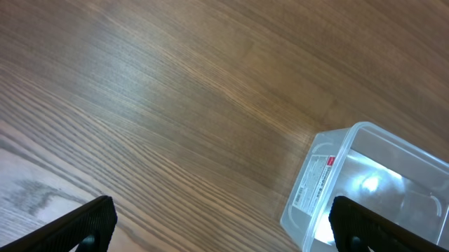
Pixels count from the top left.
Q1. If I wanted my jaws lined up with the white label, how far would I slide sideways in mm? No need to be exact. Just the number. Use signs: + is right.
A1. 126

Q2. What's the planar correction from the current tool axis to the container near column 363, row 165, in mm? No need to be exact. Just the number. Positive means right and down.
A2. 232, 153

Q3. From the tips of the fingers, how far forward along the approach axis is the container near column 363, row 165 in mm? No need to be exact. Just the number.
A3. 240

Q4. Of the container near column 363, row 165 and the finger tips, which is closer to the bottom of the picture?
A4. the finger tips

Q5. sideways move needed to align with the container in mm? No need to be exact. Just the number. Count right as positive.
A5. 232

